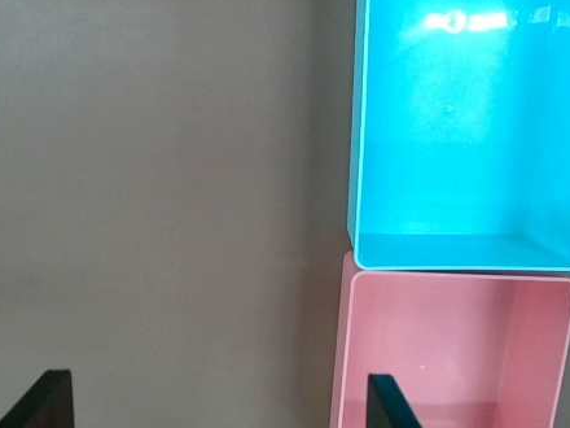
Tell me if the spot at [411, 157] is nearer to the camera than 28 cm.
no

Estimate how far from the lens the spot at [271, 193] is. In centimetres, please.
60.5 cm

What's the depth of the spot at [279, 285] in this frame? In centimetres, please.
63.4 cm

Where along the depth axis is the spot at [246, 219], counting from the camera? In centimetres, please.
61.1 cm

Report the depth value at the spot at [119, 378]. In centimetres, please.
65.5 cm

